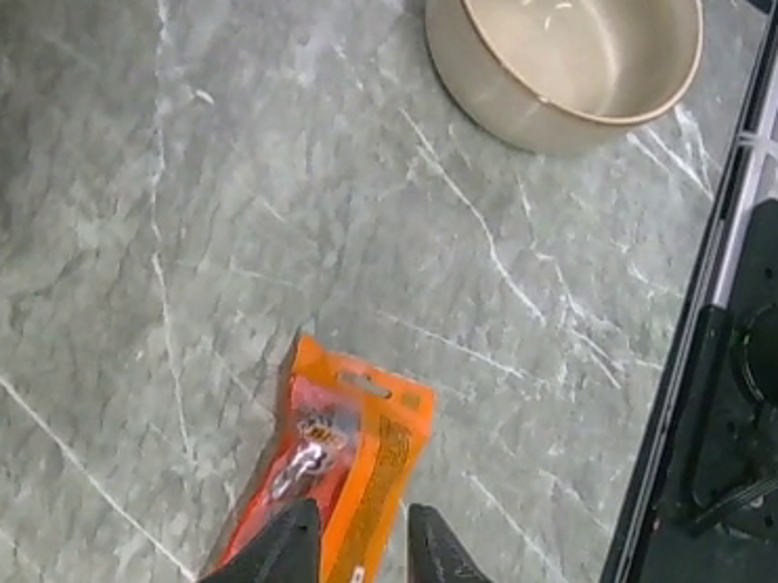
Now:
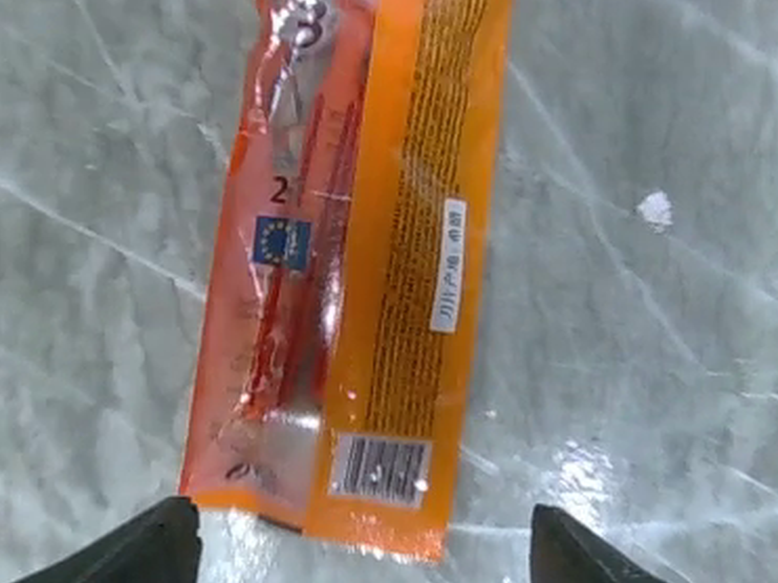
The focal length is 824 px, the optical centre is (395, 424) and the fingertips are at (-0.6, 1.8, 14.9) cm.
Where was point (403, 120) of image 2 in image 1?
[349, 521]
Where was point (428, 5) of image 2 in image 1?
[376, 466]
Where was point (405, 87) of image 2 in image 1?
[355, 504]
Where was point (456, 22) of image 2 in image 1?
[385, 476]
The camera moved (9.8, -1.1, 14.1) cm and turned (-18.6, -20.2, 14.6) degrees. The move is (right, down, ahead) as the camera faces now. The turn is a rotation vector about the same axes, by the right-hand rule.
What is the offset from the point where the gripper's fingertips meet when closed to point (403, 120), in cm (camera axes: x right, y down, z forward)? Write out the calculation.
Same point in image 1: (349, 521)
Lens distortion: small
With the camera's turn undone = (349, 521) rotated by (18.6, 20.2, -14.6) degrees = (640, 219)
Shift in x = 640 − 403 = 237 px
Pixels from centre = 640 − 395 = 245 px
Depth = (focal length × move right − pixels from centre × move ahead) / shift = (824 × 9.8 − 245 × 14.1) / 237 = (8075.2 − 3454.5) / 237 = 4620.7 / 237 = 19.5 cm
Right of the camera = (x − centre x) × depth / focal length = (403 − 395) × 19.5 / 824 = 0.2 cm
Down from the camera = (y − centre y) × depth / focal length = (120 − 424) × 19.5 / 824 = -7.2 cm
From the fingertips = (right, down, depth) − fingertips = (0.2, -7.2, 19.5) − (-0.6, 1.8, 14.9) = (0.8, -9.0, 4.6) cm
Would closing now pinch that exact spot? no
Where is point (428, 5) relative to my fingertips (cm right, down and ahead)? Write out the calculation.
Same point in image 1: (376, 466)
Lens distortion: small
With the camera's turn undone = (376, 466) rotated by (18.6, 20.2, -14.6) degrees = (657, 151)
Shift in x = 657 − 428 = 229 px
Pixels from centre = 657 − 395 = 262 px
Depth = (focal length × move right − pixels from centre × move ahead) / shift = (824 × 9.8 − 262 × 14.1) / 229 = (8075.2 − 3694.2) / 229 = 4381 / 229 = 19.1 cm
Right of the camera = (x − centre x) × depth / focal length = (428 − 395) × 19.1 / 824 = 0.8 cm
Down from the camera = (y − centre y) × depth / focal length = (5 − 424) × 19.1 / 824 = -9.7 cm
From the fingertips = (right, down, depth) − fingertips = (0.8, -9.7, 19.1) − (-0.6, 1.8, 14.9) = (1.4, -11.5, 4.2) cm
Would closing now pinch that exact spot? no
